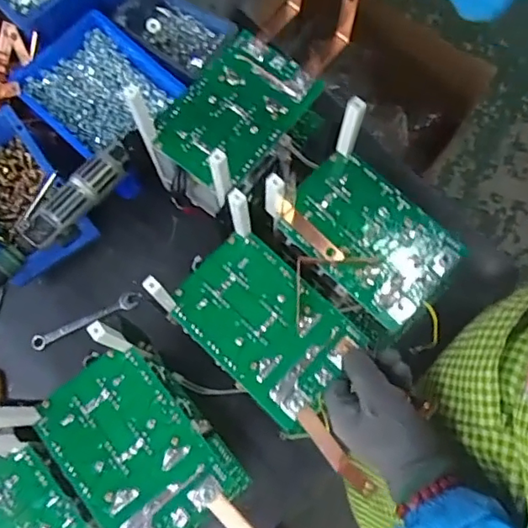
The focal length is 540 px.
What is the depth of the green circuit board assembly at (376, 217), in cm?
50.0
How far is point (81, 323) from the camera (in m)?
0.637
